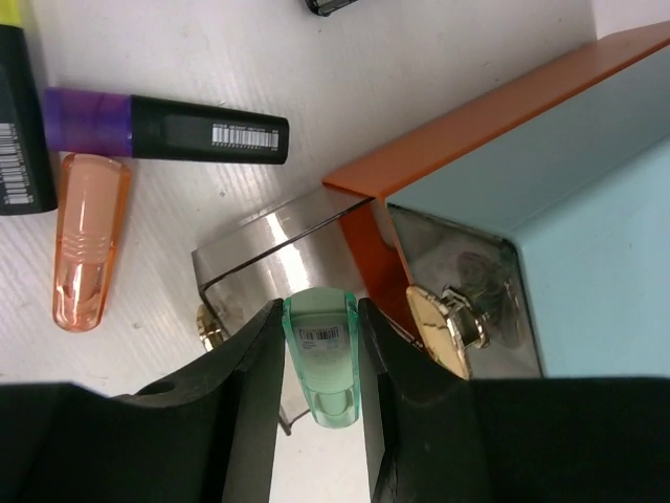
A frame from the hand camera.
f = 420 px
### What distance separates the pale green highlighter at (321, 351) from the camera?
0.147 m

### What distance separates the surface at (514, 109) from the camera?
0.202 m

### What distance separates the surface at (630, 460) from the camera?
0.030 m

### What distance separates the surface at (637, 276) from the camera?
0.127 m

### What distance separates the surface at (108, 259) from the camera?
0.191 m

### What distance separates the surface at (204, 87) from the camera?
0.198 m

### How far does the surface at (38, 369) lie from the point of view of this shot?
0.201 m

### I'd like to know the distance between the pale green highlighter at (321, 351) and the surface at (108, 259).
0.115 m

